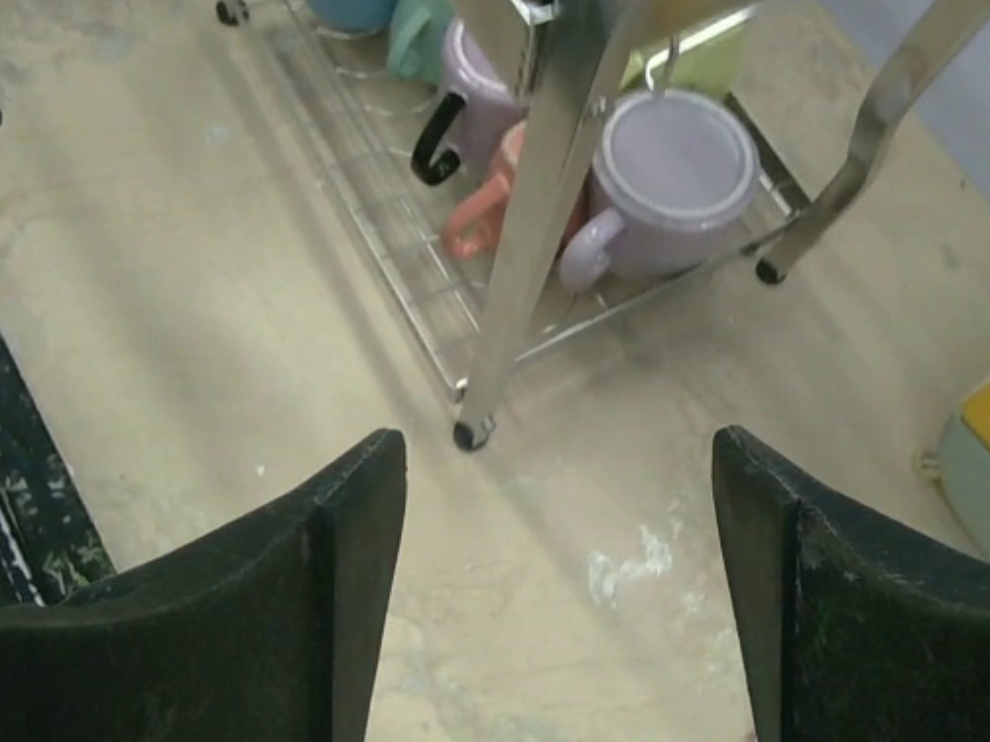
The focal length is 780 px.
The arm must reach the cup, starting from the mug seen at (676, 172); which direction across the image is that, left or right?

Left

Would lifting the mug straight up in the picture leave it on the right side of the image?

Yes

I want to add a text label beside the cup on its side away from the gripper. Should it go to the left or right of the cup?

Left

